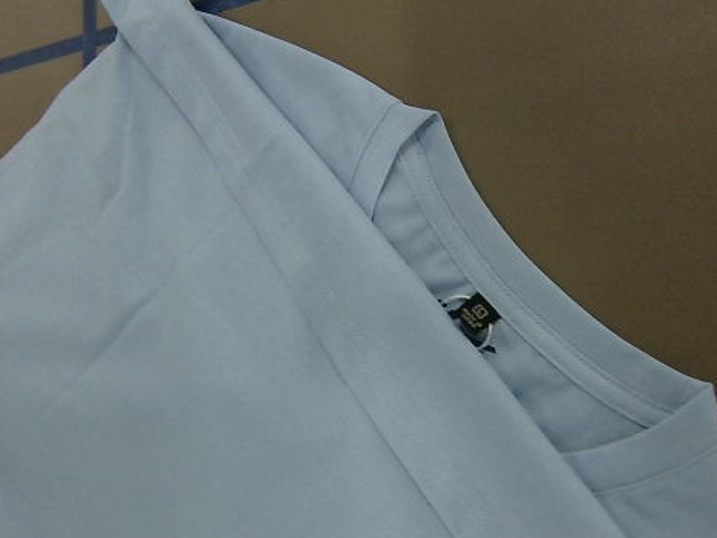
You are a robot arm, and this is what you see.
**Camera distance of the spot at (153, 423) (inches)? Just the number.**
14.4

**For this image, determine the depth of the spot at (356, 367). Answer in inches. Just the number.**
12.6

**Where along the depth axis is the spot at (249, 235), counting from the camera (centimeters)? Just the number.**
35.2

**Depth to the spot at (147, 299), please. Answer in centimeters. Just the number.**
37.7

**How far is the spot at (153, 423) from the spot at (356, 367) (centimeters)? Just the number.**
11.7

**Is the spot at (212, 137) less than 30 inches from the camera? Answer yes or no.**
Yes.

